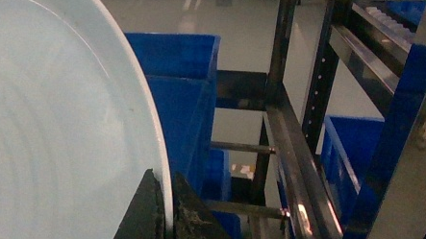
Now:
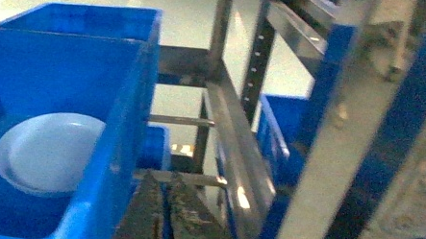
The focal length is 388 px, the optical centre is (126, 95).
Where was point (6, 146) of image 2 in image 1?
hidden
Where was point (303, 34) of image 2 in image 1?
[367, 61]
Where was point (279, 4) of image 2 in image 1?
[340, 28]
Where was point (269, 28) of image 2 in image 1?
[331, 52]
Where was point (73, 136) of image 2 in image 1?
hidden
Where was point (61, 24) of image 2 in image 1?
hidden
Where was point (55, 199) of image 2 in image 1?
hidden
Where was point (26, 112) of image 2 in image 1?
hidden
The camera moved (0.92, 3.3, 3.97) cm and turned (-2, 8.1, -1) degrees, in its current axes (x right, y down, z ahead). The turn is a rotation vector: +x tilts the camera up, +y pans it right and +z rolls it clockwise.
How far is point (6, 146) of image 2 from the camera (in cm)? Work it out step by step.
Match in image 1: hidden, so can't triangulate
Depth ~ 60.5 cm
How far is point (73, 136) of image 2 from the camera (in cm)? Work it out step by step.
Match in image 1: hidden, so can't triangulate
Depth ~ 65.1 cm
